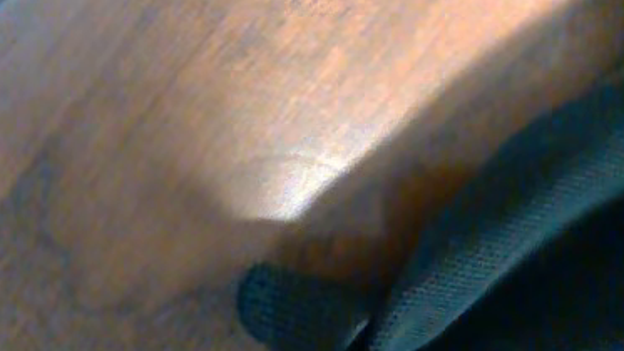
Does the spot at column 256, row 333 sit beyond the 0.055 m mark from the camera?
Yes
